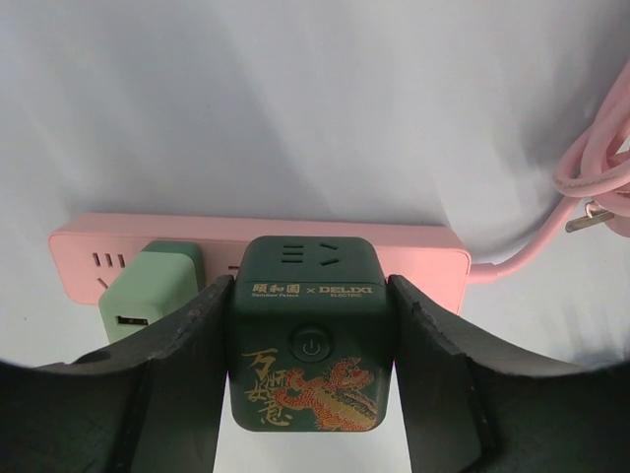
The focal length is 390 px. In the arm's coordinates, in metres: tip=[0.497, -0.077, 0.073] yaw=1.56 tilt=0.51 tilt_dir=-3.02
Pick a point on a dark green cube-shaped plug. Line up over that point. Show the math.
Dark green cube-shaped plug: at (311, 324)
Where the gripper would land: (313, 285)
Error right in the image ≈ 0.002 m
Error up in the image ≈ 0.007 m (as if seen from straight overhead; perspective puts the point's pixel below the landing spot)
Image right, in the arm's axes = (cos(yaw), sin(yaw)) = (cos(1.56), sin(1.56)) = (0.011, 1.000)
Image up, in the arm's axes = (-sin(yaw), cos(yaw)) = (-1.000, 0.011)
Move = error right × image right + error up × image up = 0.002 × (0.011, 1.000) + 0.007 × (-1.000, 0.011) = (-0.007, 0.002) m
Target = tip + move = (0.497, -0.077) + (-0.007, 0.002) = (0.490, -0.075) m
Distance to move = √((-0.007)² + 0.002²) = 0.007 m
Lined up before moving (within 0.02 m)? 0.007 < 0.02, so yes
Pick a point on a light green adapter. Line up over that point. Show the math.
Light green adapter: at (162, 278)
Where the gripper would land: (313, 285)
Error right in the image ≈ -0.064 m
Error up in the image ≈ -0.003 m
Image right, in the arm's axes = (cos(yaw), sin(yaw)) = (cos(1.56), sin(1.56)) = (0.011, 1.000)
Image up, in the arm's axes = (-sin(yaw), cos(yaw)) = (-1.000, 0.011)
Move = error right × image right + error up × image up = -0.064 × (0.011, 1.000) + (-0.003) × (-1.000, 0.011) = (0.002, -0.064) m
Target = tip + move = (0.497, -0.077) + (0.002, -0.064) = (0.499, -0.141) m
Distance to move = √(0.002² + (-0.064)²) = 0.064 m
Lined up before moving (within 0.02 m)? 0.064 ≥ 0.02, so no
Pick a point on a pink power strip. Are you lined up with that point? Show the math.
Pink power strip: at (93, 246)
Where the gripper would land: (313, 285)
Error right in the image ≈ -0.112 m
Error up in the image ≈ 0.000 m
Image right, in the arm's axes = (cos(yaw), sin(yaw)) = (cos(1.56), sin(1.56)) = (0.011, 1.000)
Image up, in the arm's axes = (-sin(yaw), cos(yaw)) = (-1.000, 0.011)
Move = error right × image right + error up × image up = -0.112 × (0.011, 1.000) + 0.000 × (-1.000, 0.011) = (-0.001, -0.112) m
Target = tip + move = (0.497, -0.077) + (-0.001, -0.112) = (0.496, -0.189) m
Distance to move = √((-0.001)² + (-0.112)²) = 0.112 m
Lined up (within 0.02 m)? 0.112 ≥ 0.02, so no
